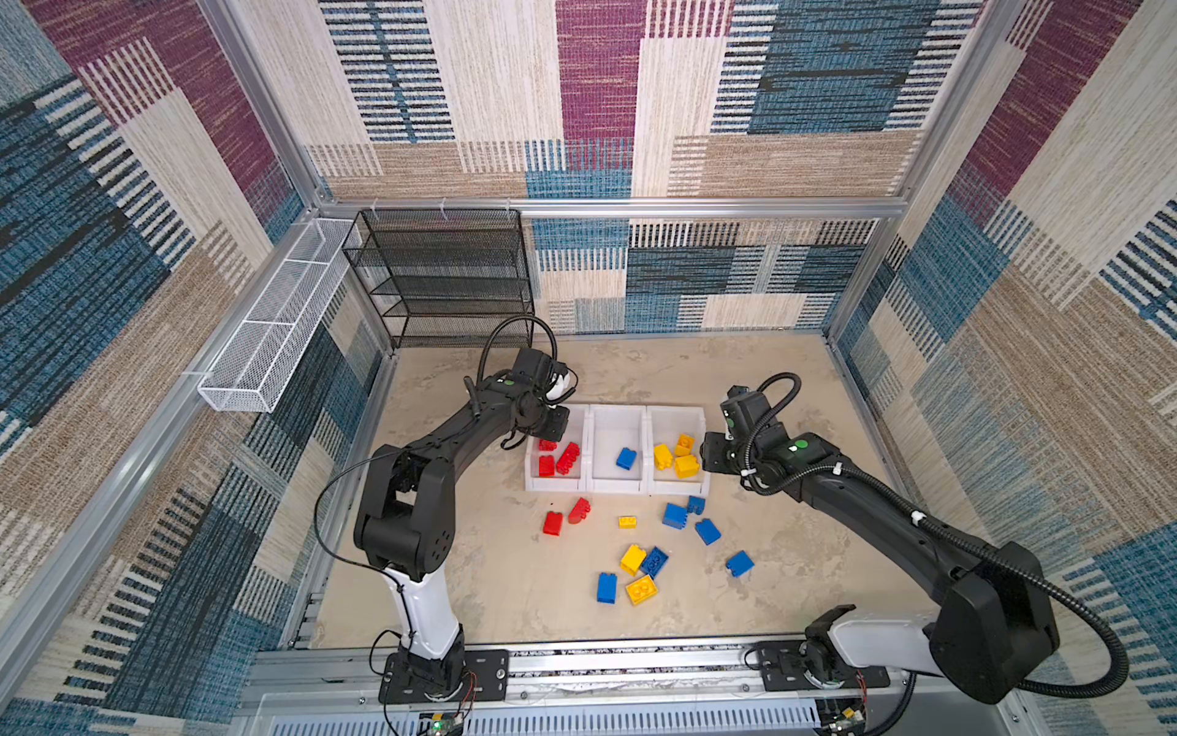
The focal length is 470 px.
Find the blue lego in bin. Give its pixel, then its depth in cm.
(626, 459), 99.5 cm
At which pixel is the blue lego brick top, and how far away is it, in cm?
(695, 504), 90.9 cm
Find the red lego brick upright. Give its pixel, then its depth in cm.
(553, 522), 92.2 cm
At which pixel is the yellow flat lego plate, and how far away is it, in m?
(642, 590), 0.821 m
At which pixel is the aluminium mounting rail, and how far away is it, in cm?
(701, 688), 73.9 cm
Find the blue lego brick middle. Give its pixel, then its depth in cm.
(708, 533), 89.3 cm
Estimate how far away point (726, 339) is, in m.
1.227
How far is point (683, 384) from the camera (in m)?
1.138
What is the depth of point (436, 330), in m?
1.246
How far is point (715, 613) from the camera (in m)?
0.810
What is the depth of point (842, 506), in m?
0.538
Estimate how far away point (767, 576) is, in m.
0.849
